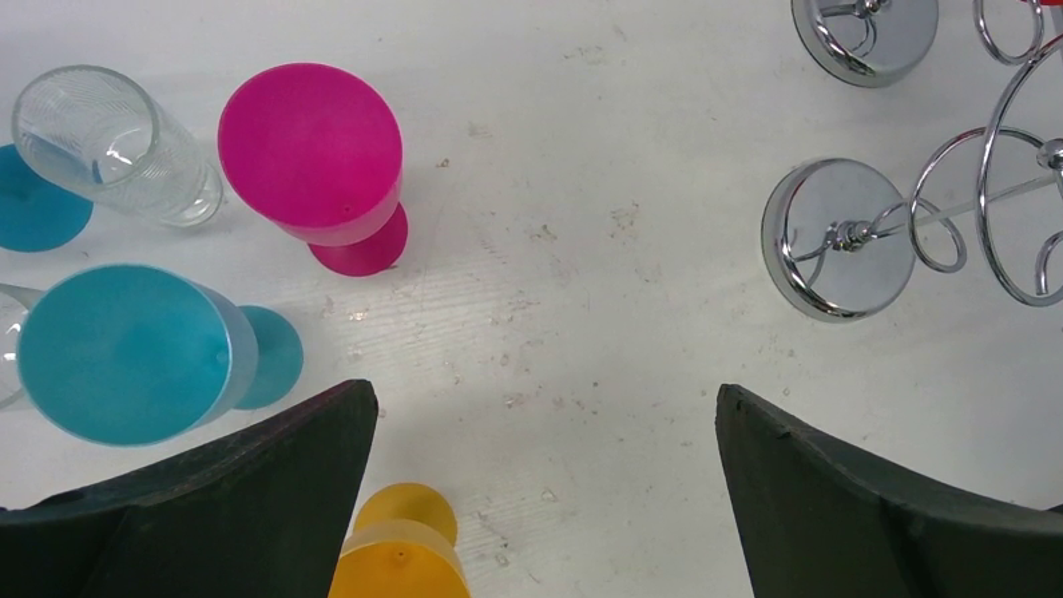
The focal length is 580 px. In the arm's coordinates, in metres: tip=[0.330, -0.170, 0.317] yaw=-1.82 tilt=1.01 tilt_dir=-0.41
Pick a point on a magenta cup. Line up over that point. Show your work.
Magenta cup: at (309, 139)
Going straight down, the gripper lands at: (466, 389)
Offset right in the picture ≈ -0.088 m
Offset up in the picture ≈ 0.120 m
Picture right, in the arm's axes = (cos(yaw), sin(yaw)) = (cos(-1.82), sin(-1.82)) = (-0.247, -0.969)
Picture up, in the arm's axes = (-sin(yaw), cos(yaw)) = (0.969, -0.247)
Move = offset right × picture right + offset up × picture up = -0.088 × (-0.247, -0.969) + 0.120 × (0.969, -0.247) = (0.138, 0.056) m
New position = tip + move = (0.330, -0.170) + (0.138, 0.056) = (0.468, -0.114) m
Length of the move = √(0.138² + 0.056²) = 0.149 m
Already lined up (within 0.02 m)? 0.149 ≥ 0.02, so no
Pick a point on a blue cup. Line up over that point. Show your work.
Blue cup: at (147, 355)
Going straight down, the gripper lands at: (466, 389)
Offset right in the picture ≈ -0.168 m
Offset up in the picture ≈ 0.017 m
Picture right, in the arm's axes = (cos(yaw), sin(yaw)) = (cos(-1.82), sin(-1.82)) = (-0.247, -0.969)
Picture up, in the arm's axes = (-sin(yaw), cos(yaw)) = (0.969, -0.247)
Move = offset right × picture right + offset up × picture up = -0.168 × (-0.247, -0.969) + 0.017 × (0.969, -0.247) = (0.058, 0.159) m
New position = tip + move = (0.330, -0.170) + (0.058, 0.159) = (0.388, -0.011) m
Length of the move = √(0.058² + 0.159²) = 0.169 m
Already lined up (within 0.02 m)? 0.169 ≥ 0.02, so no
